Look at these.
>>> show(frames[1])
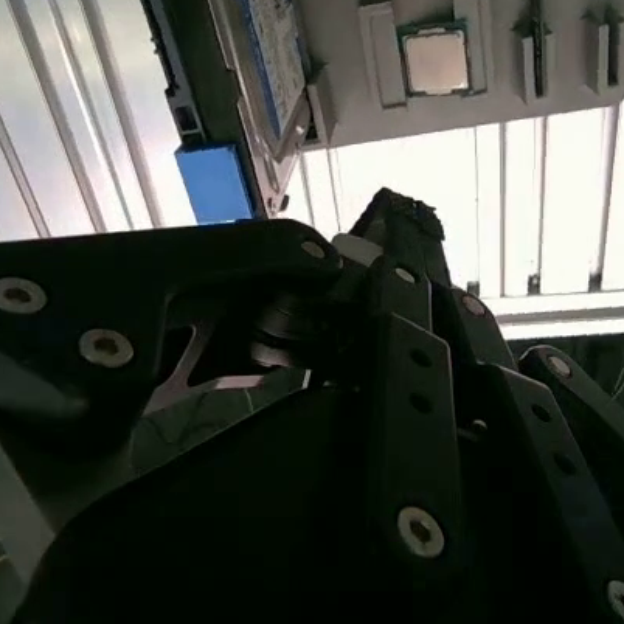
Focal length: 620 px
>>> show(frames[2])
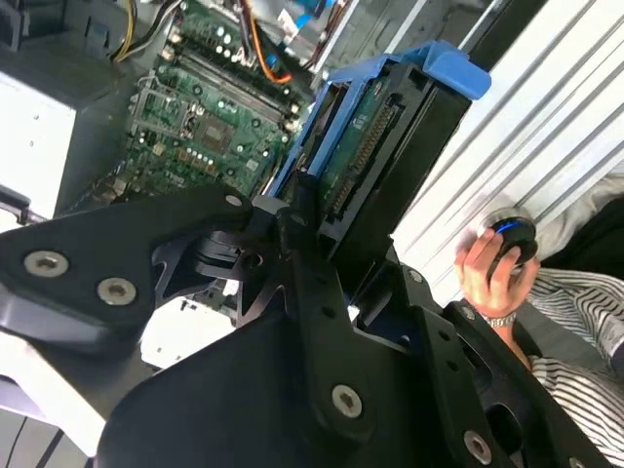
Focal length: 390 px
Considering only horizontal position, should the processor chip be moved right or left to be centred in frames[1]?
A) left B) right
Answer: A
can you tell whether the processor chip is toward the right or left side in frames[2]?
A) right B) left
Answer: B
